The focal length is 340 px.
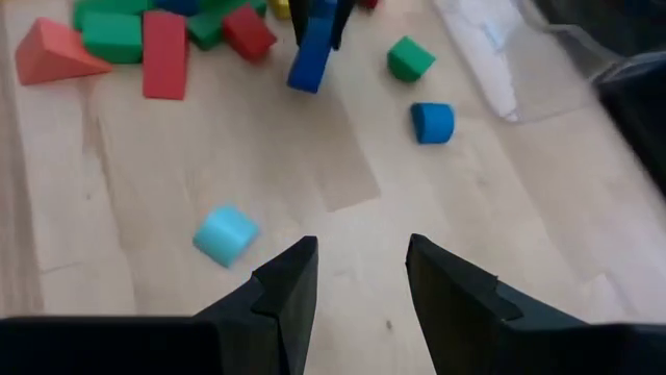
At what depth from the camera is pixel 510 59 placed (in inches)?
14.65

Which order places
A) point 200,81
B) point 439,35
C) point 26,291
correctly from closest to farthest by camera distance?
point 26,291
point 200,81
point 439,35

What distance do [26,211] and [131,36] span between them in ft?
0.47

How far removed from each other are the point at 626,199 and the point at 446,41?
24.4cm

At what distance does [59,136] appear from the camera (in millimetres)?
237

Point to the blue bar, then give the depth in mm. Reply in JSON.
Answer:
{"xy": [313, 56], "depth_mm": 255}

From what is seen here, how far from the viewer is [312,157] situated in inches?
10.85

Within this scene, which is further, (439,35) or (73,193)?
(439,35)

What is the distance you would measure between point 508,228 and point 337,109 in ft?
0.60

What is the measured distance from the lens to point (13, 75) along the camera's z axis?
9.63 inches

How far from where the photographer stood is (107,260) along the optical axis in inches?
8.53

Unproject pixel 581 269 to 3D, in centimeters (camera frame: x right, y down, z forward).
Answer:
(21.6, 7.1, 29.6)

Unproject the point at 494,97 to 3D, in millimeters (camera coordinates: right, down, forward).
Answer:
(162, -94, 346)

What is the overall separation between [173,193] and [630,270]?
0.40 m

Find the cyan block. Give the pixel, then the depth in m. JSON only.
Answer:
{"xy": [226, 234], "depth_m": 0.222}

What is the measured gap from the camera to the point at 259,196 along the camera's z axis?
0.25 metres

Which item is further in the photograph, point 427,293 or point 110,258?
point 110,258

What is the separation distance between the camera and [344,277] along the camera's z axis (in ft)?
0.81

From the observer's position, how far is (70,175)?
0.23 meters
